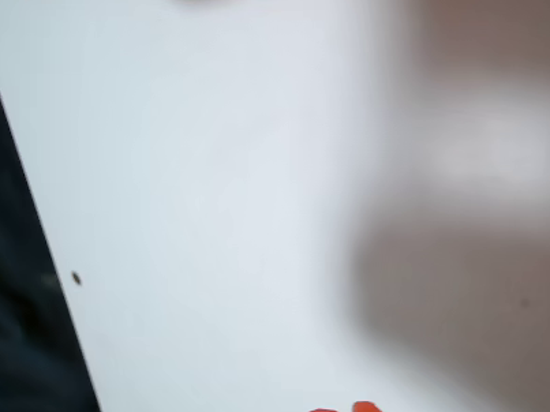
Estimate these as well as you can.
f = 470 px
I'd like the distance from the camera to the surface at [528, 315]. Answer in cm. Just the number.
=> 7.8
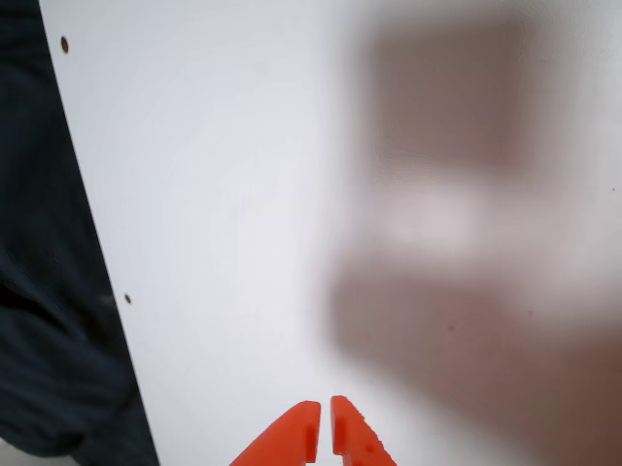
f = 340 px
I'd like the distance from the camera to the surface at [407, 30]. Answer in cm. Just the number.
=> 6.5
